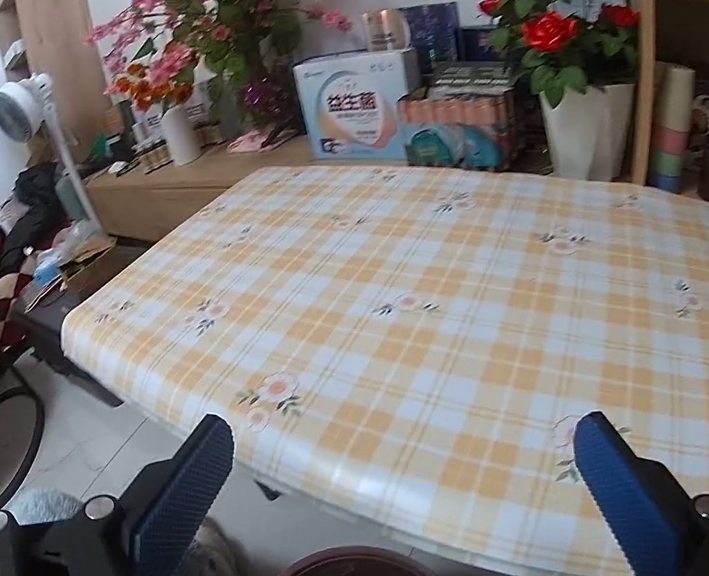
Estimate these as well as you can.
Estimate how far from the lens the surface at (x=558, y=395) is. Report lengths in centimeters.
31.8 centimeters
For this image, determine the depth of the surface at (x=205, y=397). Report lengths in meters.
0.401 meters
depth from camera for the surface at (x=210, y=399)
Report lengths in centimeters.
39.7 centimeters
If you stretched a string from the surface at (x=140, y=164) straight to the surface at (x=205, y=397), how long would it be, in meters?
1.449 meters
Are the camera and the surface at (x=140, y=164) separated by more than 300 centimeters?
nope
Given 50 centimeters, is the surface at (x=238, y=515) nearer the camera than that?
nope
